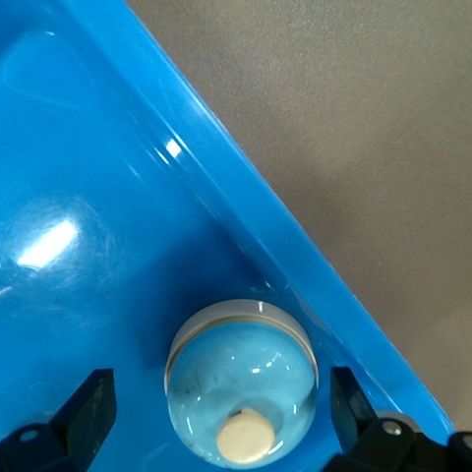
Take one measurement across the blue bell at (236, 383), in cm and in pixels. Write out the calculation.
Physical size ≈ 5.8 cm
Edges: (164, 374), (315, 393)
Apparent size = √((315 - 164)² + (393 - 374)²) = 152 px
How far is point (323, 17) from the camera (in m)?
0.136
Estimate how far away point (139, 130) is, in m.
0.140
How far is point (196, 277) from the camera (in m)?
0.156
